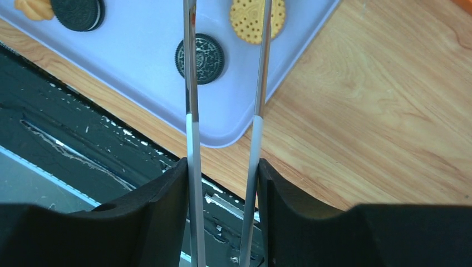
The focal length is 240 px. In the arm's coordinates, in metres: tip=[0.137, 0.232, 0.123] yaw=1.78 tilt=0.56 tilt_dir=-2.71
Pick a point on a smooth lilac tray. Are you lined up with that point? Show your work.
Smooth lilac tray: at (123, 52)
Where the gripper would land: (242, 119)
Error right in the image: about -0.121 m
Error up in the image: about 0.066 m
Image right, in the arm's axes = (cos(yaw), sin(yaw)) = (cos(1.78), sin(1.78)) = (-0.208, 0.978)
Image up, in the arm's axes = (-sin(yaw), cos(yaw)) = (-0.978, -0.208)
Move = error right * image right + error up * image up = -0.121 * (-0.208, 0.978) + 0.066 * (-0.978, -0.208) = (-0.039, -0.132) m
Target = tip + move = (0.137, 0.232) + (-0.039, -0.132) = (0.098, 0.100) m
Length of the move = sqrt((-0.039)^2 + (-0.132)^2) = 0.138 m
Lined up (within 0.02 m)? 0.138 >= 0.02, so no
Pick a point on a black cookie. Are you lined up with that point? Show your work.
Black cookie: at (79, 14)
Where the gripper would land: (242, 119)
Error right in the image: about -0.153 m
Error up in the image: about 0.100 m
Image right, in the arm's axes = (cos(yaw), sin(yaw)) = (cos(1.78), sin(1.78)) = (-0.208, 0.978)
Image up, in the arm's axes = (-sin(yaw), cos(yaw)) = (-0.978, -0.208)
Move = error right * image right + error up * image up = -0.153 * (-0.208, 0.978) + 0.100 * (-0.978, -0.208) = (-0.066, -0.170) m
Target = tip + move = (0.137, 0.232) + (-0.066, -0.170) = (0.071, 0.062) m
Length of the move = sqrt((-0.066)^2 + (-0.170)^2) = 0.182 m
Lined up (within 0.02 m)? 0.182 >= 0.02, so no
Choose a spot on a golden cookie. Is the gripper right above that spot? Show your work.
Golden cookie: at (246, 13)
Where the gripper would land: (242, 119)
Error right in the image: about 0.003 m
Error up in the image: about 0.097 m
Image right, in the arm's axes = (cos(yaw), sin(yaw)) = (cos(1.78), sin(1.78)) = (-0.208, 0.978)
Image up, in the arm's axes = (-sin(yaw), cos(yaw)) = (-0.978, -0.208)
Move = error right * image right + error up * image up = 0.003 * (-0.208, 0.978) + 0.097 * (-0.978, -0.208) = (-0.095, -0.017) m
Target = tip + move = (0.137, 0.232) + (-0.095, -0.017) = (0.042, 0.215) m
Length of the move = sqrt((-0.095)^2 + (-0.017)^2) = 0.097 m
Lined up (within 0.02 m)? 0.097 >= 0.02, so no
